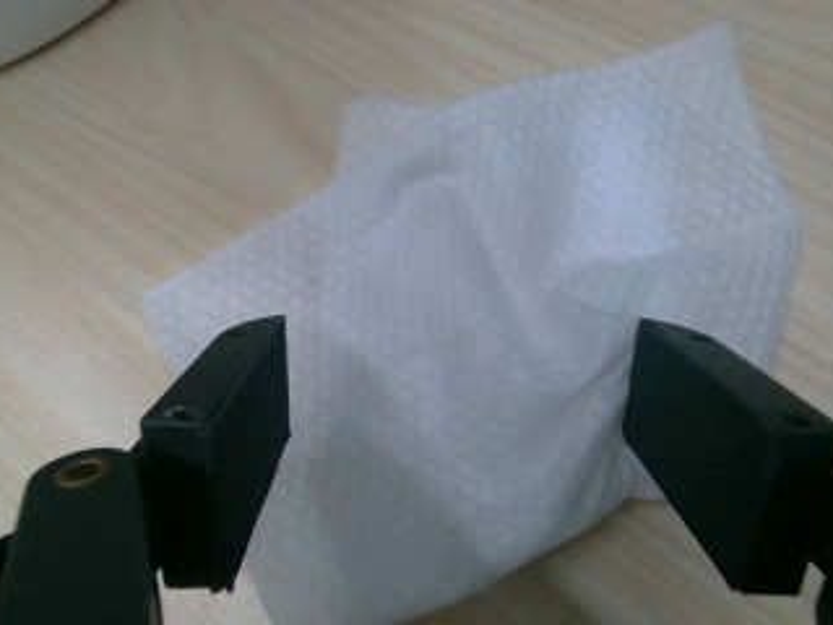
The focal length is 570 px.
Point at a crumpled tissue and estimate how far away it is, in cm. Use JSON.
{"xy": [503, 378], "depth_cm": 9.4}
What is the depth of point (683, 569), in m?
0.104
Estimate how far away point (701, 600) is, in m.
0.102
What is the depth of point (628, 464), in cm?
9.0
